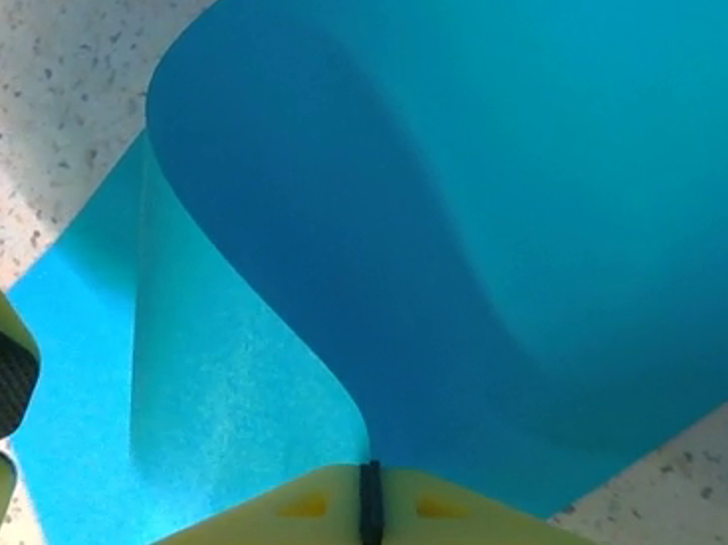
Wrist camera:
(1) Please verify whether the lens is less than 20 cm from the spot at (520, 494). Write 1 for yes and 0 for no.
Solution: 1
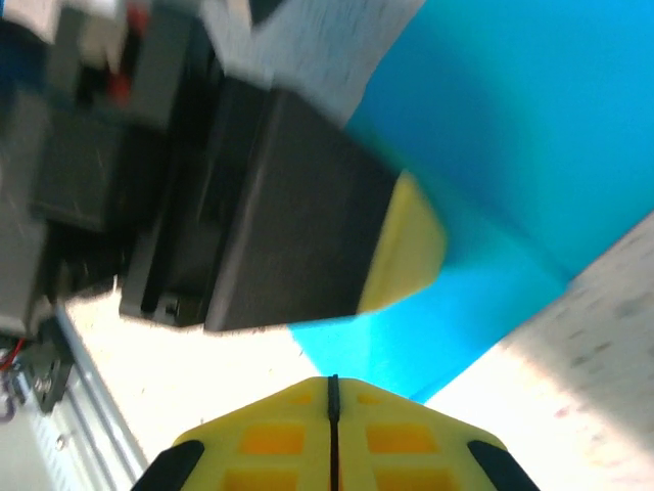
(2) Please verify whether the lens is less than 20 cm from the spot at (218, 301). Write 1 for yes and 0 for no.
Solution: 1
